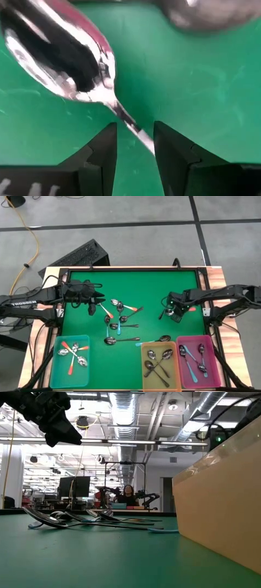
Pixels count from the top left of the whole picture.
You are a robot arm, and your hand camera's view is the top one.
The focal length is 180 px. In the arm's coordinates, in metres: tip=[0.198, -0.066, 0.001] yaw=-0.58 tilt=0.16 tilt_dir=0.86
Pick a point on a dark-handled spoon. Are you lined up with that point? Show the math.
Dark-handled spoon: pixel (67, 57)
Going straight down, the gripper lands at: (132, 127)
Gap right in the image ≈ -0.037 m
Gap up in the image ≈ 0.042 m
Image right, in the arm's axes = (cos(yaw), sin(yaw)) = (cos(-0.58), sin(-0.58)) = (0.836, -0.548)
Image up, in the arm's axes = (-sin(yaw), cos(yaw)) = (0.548, 0.836)
Move = gap right · image right + gap up · image up = -0.037 · (0.836, -0.548) + 0.042 · (0.548, 0.836) = (-0.008, 0.055) m
New position = tip + move = (0.198, -0.066) + (-0.008, 0.055) = (0.190, -0.011) m
Distance to move = √((-0.008)² + 0.055²) = 0.056 m
Lined up (within 0.02 m)? 0.056 ≥ 0.02, so no
